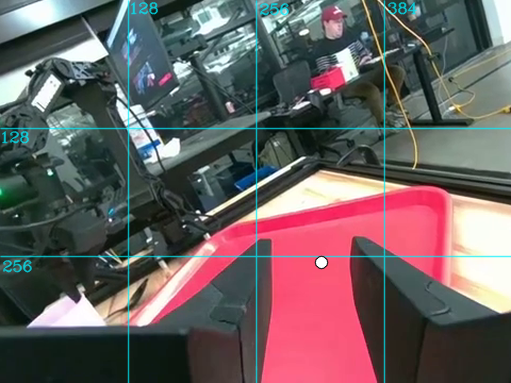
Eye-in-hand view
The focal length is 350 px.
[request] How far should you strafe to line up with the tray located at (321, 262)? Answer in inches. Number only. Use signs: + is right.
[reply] +2.0
